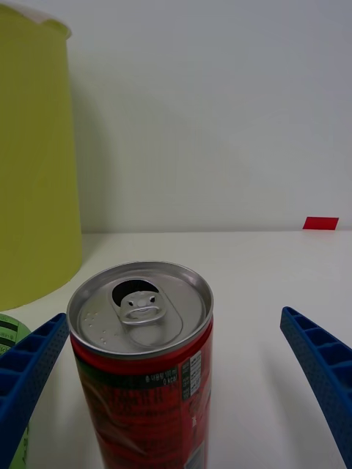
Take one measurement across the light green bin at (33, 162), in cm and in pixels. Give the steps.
Actual size ≈ 22.9 cm
Edge pixels: (41, 17), (41, 297)
Apparent size = 297 - 17 = 280 px
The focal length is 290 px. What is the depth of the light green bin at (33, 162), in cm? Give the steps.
Distance = focal length × actual size / apparent size = 290 × 22.9 / 280 = 23.7 cm
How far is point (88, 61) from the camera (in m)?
0.316
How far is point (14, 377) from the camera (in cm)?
9.8
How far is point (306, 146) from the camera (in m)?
0.349
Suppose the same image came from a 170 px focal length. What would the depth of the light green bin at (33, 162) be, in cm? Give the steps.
Distance = focal length × actual size / apparent size = 170 × 22.9 / 280 = 13.9 cm
